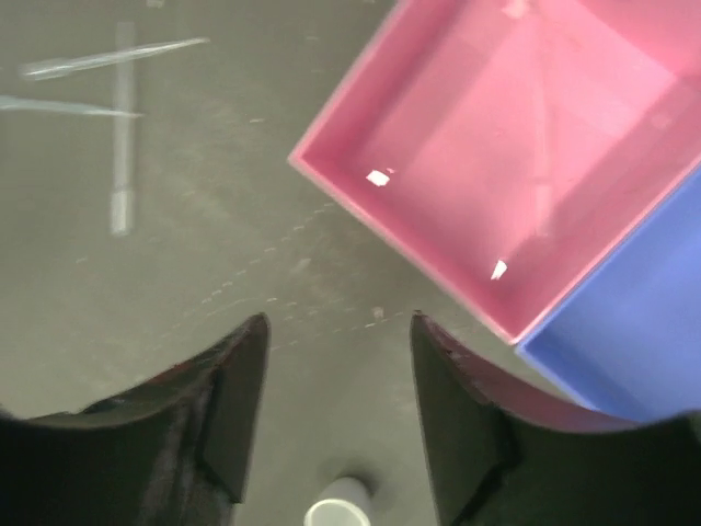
Of the two, the surface at (310, 456) and the surface at (308, 148), which is closest to the camera?
The surface at (308, 148).
The surface at (340, 313) or the surface at (506, 133), which one's closer?
The surface at (506, 133).
How far away does the surface at (250, 478) sit from the point where this was shot?
~35.8 centimeters.
Looking at this photo, what's the depth of the surface at (422, 452)?
~31.6 centimeters.
Estimate how far from the lens the surface at (50, 110) is.
~33.8 centimeters.
